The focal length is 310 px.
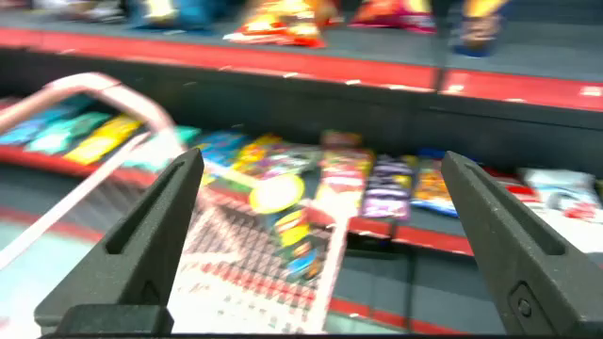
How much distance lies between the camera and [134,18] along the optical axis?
2.331 feet

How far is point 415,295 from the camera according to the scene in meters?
1.05

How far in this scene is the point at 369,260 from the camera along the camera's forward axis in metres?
1.13

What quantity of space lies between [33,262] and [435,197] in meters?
1.59

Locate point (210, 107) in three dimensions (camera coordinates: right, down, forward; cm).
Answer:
(-31.1, -22.7, 105.0)

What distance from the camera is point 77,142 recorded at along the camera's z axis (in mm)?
1016

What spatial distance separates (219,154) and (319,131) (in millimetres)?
326

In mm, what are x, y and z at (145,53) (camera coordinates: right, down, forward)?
(-332, -258, 652)

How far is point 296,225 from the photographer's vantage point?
0.47 m

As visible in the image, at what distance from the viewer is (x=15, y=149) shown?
1032mm

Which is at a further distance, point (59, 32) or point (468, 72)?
point (59, 32)

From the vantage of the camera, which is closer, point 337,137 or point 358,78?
point 358,78

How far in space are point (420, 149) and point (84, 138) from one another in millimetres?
1088

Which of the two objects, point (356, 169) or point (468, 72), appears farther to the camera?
point (356, 169)

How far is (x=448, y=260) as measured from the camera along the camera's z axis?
112.6 cm

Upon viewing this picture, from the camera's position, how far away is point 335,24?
0.66 meters

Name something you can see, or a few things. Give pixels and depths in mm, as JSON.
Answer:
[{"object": "pink cart", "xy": [87, 82], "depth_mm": 596}, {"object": "yellow-lidded can", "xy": [286, 221], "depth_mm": 462}]

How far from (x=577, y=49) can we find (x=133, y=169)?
42.39 inches
